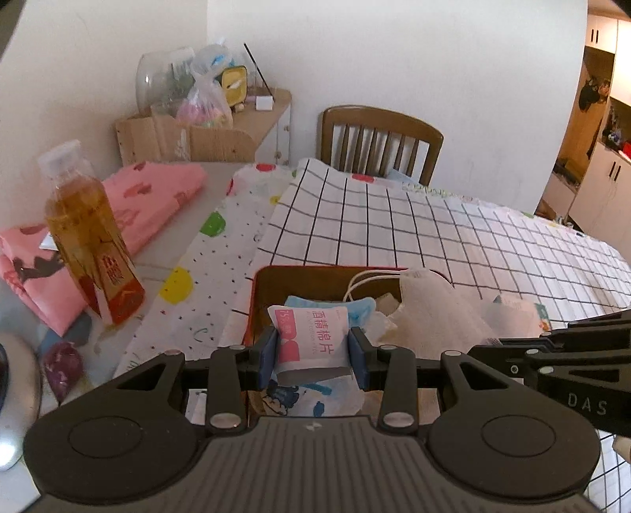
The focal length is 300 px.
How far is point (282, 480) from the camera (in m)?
0.043
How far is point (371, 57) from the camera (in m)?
0.873
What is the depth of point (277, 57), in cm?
89.6
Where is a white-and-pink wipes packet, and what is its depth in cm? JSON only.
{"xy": [312, 351], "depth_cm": 13.0}
